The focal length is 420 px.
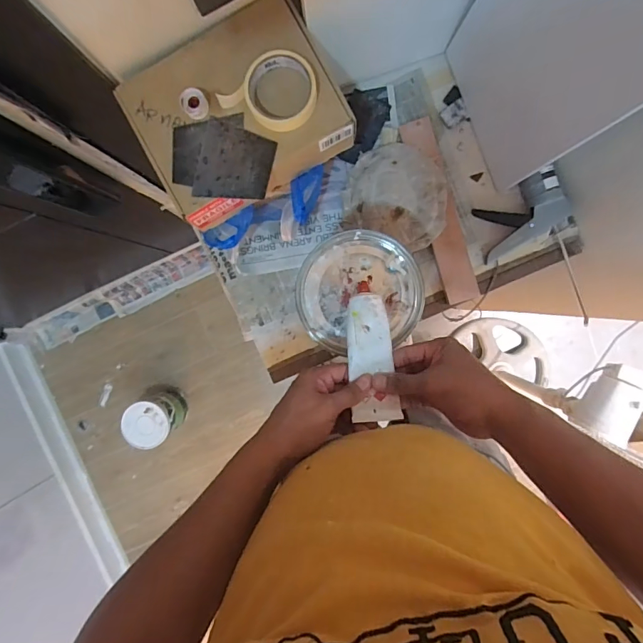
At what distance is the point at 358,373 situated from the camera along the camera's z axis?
46.3 centimetres

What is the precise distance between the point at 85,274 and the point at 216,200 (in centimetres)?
141.8

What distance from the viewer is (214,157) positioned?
1.870 feet

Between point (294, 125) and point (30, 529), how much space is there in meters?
1.712

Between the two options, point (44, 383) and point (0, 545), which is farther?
point (44, 383)

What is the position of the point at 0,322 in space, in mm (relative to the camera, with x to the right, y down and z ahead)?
(-1245, 4, 1624)

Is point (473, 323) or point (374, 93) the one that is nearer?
point (374, 93)

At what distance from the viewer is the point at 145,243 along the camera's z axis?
1577 mm

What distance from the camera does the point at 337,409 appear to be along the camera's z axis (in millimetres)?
424

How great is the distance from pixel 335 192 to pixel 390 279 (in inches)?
10.53

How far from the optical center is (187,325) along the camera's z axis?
178.3cm

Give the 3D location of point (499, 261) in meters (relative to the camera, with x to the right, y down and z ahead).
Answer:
(0.305, -0.102, 0.718)

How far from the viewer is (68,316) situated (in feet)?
5.860

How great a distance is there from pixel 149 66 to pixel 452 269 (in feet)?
1.783

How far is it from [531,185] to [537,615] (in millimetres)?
637

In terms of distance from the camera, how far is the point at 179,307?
1778 mm

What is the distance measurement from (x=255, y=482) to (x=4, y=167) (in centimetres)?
69.3

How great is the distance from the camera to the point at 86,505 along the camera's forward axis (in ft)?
5.714

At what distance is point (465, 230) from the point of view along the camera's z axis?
71.2 centimetres

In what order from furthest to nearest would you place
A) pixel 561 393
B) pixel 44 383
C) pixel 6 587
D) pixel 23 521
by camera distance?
pixel 44 383 → pixel 23 521 → pixel 6 587 → pixel 561 393

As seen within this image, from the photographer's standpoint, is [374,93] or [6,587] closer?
[374,93]

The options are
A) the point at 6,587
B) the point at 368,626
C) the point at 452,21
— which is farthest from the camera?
the point at 6,587

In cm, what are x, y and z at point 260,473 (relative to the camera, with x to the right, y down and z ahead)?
(-5.6, 14.1, 38.8)
